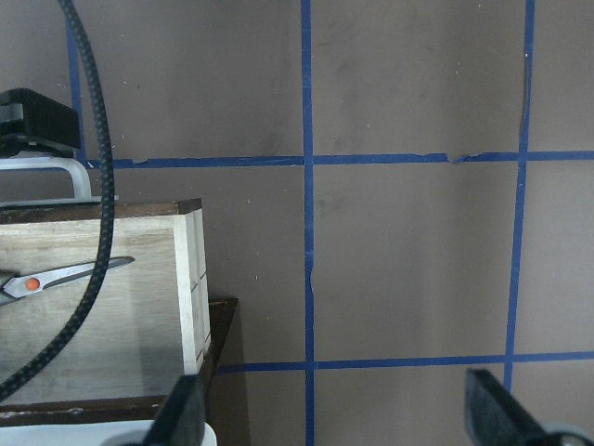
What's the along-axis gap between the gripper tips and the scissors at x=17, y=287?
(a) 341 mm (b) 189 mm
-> b
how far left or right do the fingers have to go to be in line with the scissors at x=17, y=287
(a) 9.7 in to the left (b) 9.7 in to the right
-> a
